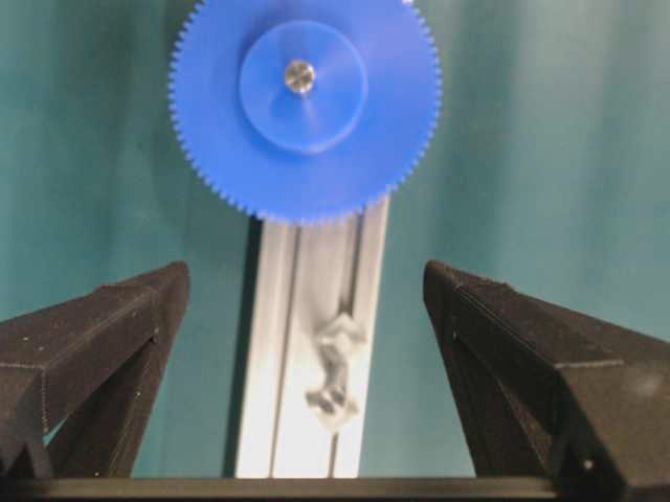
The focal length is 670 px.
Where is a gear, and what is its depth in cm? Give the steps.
Pixel: (305, 173)
Edges: (172, 111), (439, 111)
Apparent span = 439 - 172 = 267 px
True span ≈ 11.2 cm
Distance = focal length × true span / apparent span = 670 × 11.2 / 267 = 28.1 cm
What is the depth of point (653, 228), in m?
0.329
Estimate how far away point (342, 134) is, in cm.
27.0
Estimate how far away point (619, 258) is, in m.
0.329
